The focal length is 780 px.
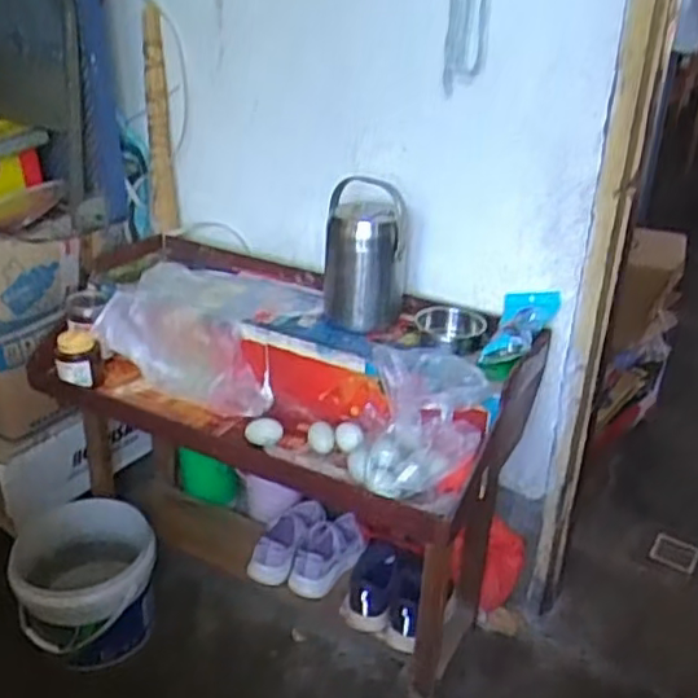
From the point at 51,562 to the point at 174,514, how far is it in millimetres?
299

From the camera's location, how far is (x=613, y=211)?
47.93 inches

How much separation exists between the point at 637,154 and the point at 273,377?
69.9cm

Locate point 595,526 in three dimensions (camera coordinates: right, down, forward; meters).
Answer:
(0.563, 0.406, 1.783)

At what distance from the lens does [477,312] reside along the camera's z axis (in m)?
1.35

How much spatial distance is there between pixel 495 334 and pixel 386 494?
1.068ft

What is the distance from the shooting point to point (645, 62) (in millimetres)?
1122

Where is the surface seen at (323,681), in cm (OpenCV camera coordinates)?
(-4.9, 63.0, 146.3)

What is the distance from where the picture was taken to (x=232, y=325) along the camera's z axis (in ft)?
4.49

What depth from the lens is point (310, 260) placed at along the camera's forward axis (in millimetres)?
1785

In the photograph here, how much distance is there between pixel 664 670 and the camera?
4.860 feet

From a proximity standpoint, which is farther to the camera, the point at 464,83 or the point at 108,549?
the point at 108,549

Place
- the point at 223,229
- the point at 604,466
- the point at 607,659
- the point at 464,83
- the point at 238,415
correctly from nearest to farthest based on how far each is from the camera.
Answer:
the point at 464,83
the point at 238,415
the point at 607,659
the point at 223,229
the point at 604,466

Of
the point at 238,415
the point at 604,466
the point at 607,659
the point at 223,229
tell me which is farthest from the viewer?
the point at 604,466

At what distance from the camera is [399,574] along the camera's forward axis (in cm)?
146.4

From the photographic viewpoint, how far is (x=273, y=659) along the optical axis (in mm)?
1491

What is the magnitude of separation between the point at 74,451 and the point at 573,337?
105.2 centimetres

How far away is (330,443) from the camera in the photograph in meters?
1.26

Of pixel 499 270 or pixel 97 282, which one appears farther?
pixel 97 282

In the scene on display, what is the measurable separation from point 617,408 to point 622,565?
496mm

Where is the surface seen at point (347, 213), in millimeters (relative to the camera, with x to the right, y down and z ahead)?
(-2, -240, 1379)

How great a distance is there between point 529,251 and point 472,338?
170 mm

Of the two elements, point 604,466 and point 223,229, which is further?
point 604,466
